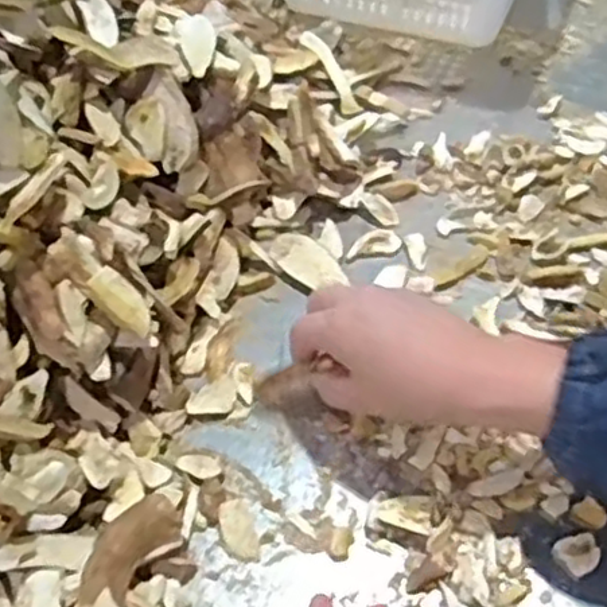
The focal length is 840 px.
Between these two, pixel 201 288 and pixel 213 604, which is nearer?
pixel 213 604

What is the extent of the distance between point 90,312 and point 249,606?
0.174 m

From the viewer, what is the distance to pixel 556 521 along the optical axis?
46.4cm

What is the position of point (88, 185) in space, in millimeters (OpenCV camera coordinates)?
(-122, -68, 483)

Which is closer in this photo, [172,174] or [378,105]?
[172,174]

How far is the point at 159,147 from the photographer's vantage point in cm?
55.4

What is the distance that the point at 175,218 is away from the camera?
1.857 feet

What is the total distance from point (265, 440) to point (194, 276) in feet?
0.367

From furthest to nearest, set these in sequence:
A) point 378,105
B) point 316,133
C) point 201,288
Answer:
point 378,105
point 316,133
point 201,288

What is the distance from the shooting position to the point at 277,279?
590 millimetres

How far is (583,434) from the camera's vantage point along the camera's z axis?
395mm

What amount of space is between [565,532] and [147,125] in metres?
0.357

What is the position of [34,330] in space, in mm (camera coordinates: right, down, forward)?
(-139, 13, 447)

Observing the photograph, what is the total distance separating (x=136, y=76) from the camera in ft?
1.774

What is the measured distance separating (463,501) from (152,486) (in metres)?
0.172

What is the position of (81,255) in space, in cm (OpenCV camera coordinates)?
(-11.7, -2.7, 45.2)

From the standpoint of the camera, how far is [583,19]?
0.814m

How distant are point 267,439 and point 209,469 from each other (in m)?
0.040

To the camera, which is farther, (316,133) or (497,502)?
(316,133)

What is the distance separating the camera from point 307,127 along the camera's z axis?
62.2 cm

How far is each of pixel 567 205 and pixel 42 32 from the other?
38.9 centimetres

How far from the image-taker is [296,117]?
24.68 inches

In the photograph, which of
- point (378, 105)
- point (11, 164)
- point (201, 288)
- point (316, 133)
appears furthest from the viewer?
point (378, 105)
